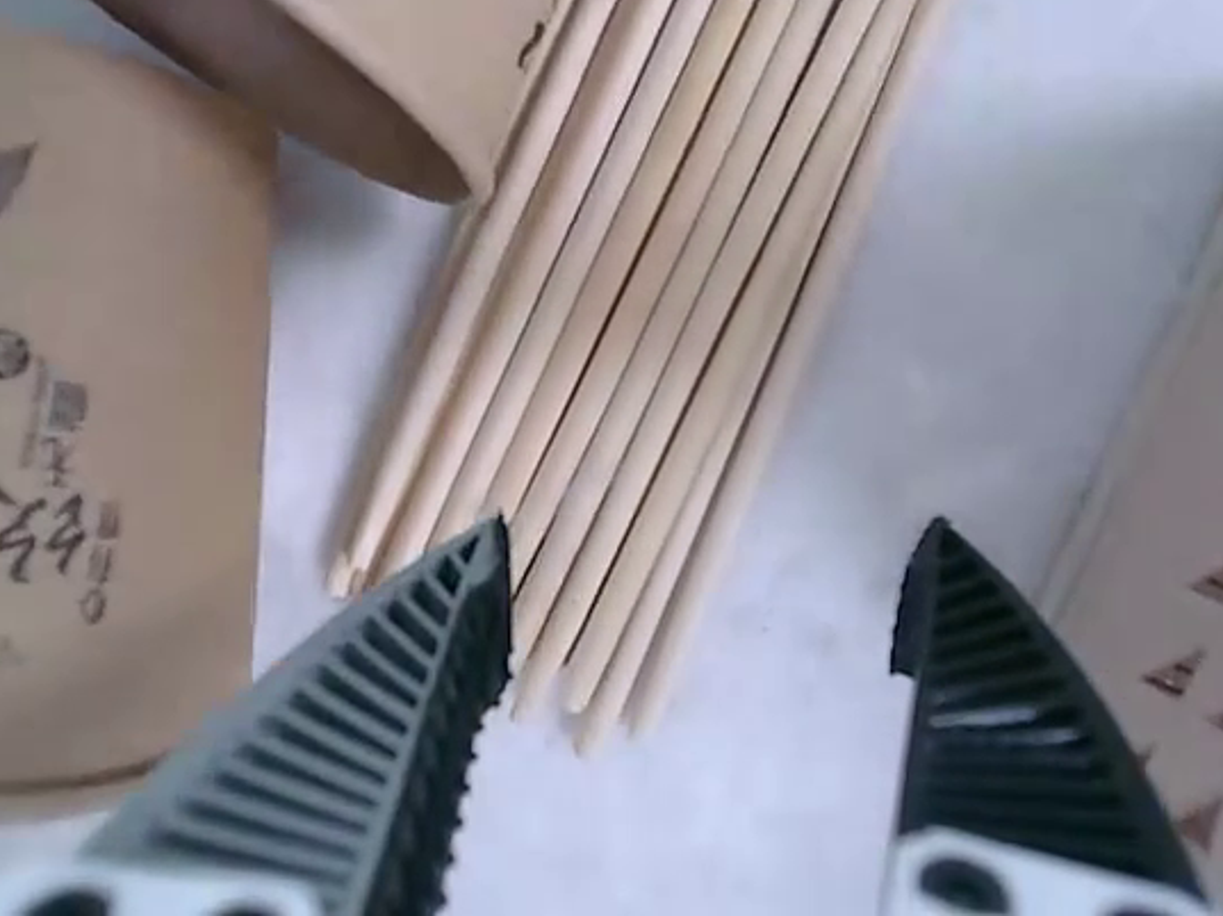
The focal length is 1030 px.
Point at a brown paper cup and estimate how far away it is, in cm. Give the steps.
Location: (62, 208)
Edge pixels: (63, 44), (63, 805)
Apparent span = 805 - 44 = 761 px
Physical span ~ 7.7 cm
Distance from the camera = focal length * physical span / apparent span = 1030 * 7.7 / 761 = 10.4 cm
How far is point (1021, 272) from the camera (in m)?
0.167
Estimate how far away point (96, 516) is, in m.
0.104
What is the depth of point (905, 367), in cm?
16.8
